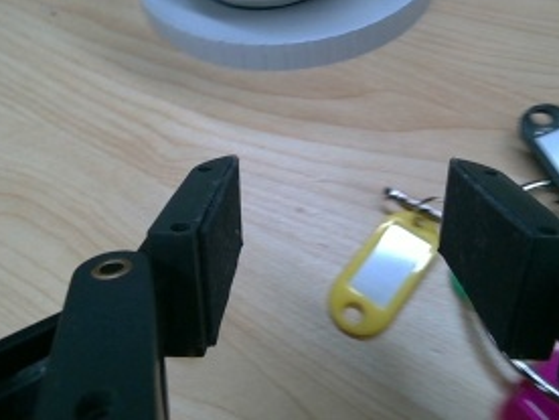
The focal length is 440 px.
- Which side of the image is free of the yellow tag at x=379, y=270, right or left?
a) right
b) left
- b
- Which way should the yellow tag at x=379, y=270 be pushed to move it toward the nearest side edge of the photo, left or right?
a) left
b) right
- b
